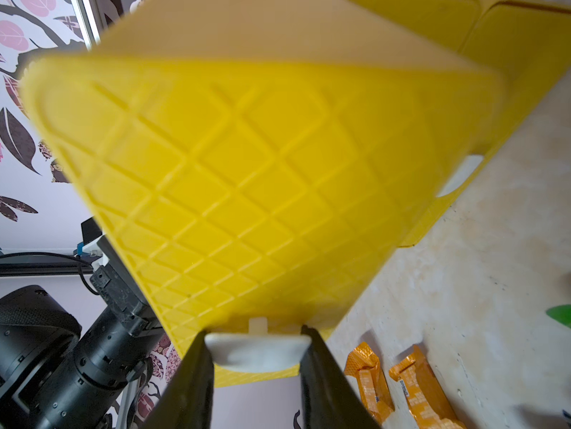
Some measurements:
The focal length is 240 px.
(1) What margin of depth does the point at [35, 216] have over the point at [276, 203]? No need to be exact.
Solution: 57 centimeters.
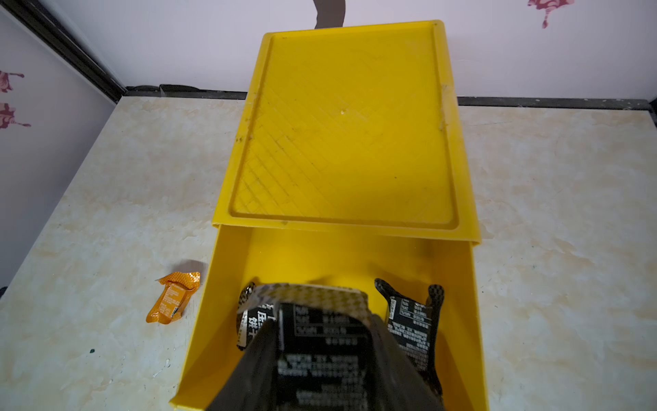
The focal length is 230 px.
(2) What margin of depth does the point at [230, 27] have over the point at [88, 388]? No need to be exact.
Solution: 11 centimeters.
